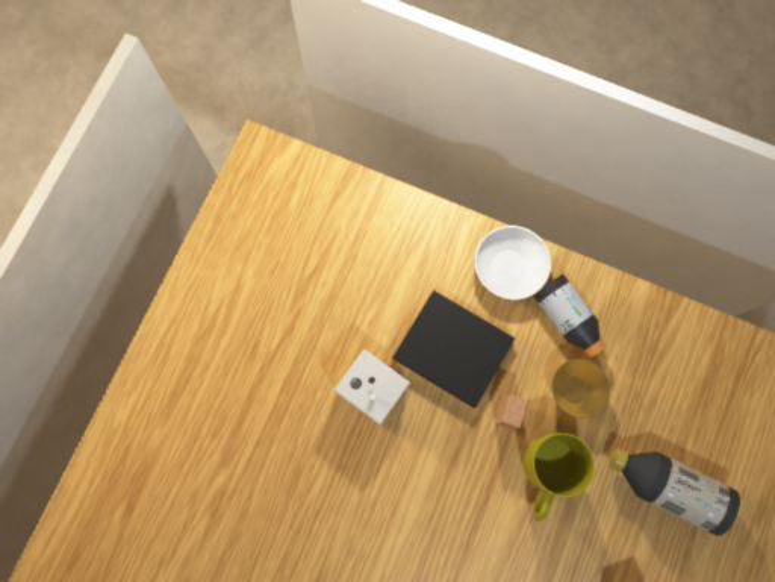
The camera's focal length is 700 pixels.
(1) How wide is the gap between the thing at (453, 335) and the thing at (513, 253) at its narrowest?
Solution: 4 cm
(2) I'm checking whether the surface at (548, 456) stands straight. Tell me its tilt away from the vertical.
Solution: 90°
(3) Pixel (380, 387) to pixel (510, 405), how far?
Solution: 18 cm
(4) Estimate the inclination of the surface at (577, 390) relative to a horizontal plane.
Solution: 1°
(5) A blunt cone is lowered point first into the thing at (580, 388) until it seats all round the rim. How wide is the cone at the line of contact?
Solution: 8 cm
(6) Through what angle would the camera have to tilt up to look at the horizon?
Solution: 77°
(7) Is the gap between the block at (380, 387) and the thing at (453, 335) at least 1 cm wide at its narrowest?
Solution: yes
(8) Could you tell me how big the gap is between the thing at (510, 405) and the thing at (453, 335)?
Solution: 3 cm
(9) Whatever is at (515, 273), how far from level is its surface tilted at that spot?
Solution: 1°
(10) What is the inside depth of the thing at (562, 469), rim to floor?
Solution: 8 cm
